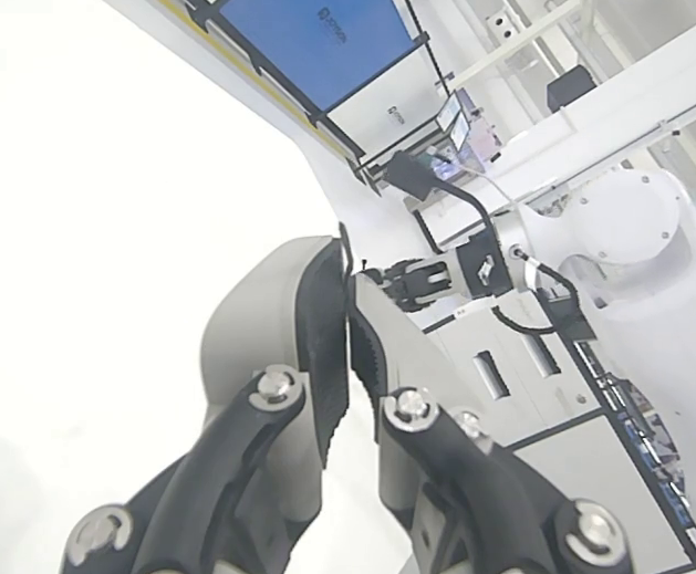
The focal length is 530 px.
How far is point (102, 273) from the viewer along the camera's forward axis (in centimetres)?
29.6

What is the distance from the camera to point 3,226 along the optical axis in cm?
25.0

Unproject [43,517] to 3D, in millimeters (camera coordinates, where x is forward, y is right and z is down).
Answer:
(199, -121, 91)

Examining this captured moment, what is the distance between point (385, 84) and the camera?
3.448 m

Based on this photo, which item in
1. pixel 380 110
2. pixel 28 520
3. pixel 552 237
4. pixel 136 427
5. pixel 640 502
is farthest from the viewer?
pixel 380 110

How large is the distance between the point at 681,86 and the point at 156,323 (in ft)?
12.997

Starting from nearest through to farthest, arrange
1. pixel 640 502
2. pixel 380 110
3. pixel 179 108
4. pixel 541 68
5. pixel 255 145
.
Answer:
1. pixel 179 108
2. pixel 255 145
3. pixel 640 502
4. pixel 380 110
5. pixel 541 68

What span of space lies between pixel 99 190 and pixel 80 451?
178 millimetres

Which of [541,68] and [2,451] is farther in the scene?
[541,68]

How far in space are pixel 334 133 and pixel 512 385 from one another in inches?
115.71

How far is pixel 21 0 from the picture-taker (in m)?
0.353

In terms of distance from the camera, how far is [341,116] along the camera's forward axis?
3.572 m

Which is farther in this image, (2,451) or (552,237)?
(552,237)

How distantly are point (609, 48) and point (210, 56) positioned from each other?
4.158 meters

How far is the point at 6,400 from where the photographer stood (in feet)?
0.689

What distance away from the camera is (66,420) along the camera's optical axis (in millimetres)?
229

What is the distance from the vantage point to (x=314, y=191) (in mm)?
770

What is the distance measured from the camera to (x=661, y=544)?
107.1cm

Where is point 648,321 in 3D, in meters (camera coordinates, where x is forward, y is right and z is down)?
(0.409, 0.245, 0.027)

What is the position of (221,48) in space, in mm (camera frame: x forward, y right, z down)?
(2517, -644, -1223)

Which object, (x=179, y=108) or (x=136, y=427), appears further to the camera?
(x=179, y=108)

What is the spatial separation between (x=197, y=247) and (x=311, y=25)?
8.977 feet

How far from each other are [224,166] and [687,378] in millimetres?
472
